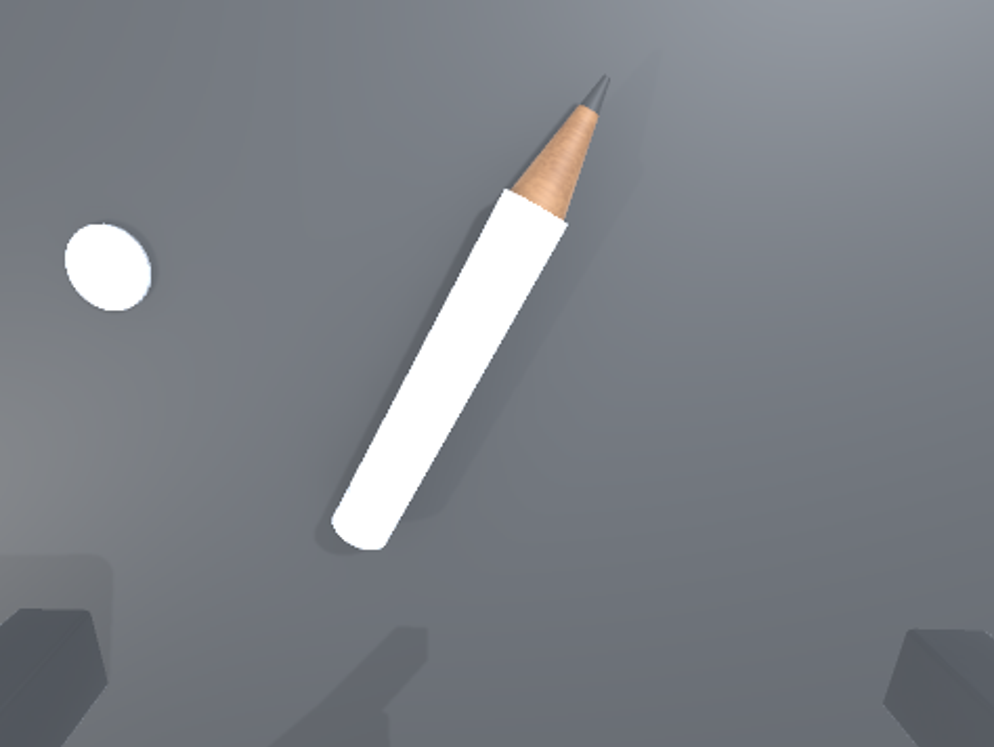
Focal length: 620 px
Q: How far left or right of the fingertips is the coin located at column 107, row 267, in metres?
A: left: 0.106 m
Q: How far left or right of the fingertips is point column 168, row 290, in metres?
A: left: 0.090 m
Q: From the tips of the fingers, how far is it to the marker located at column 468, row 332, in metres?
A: about 0.100 m
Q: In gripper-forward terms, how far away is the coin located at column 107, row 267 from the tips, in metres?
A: about 0.116 m
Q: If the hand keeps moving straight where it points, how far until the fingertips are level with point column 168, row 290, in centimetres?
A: about 11.8 cm
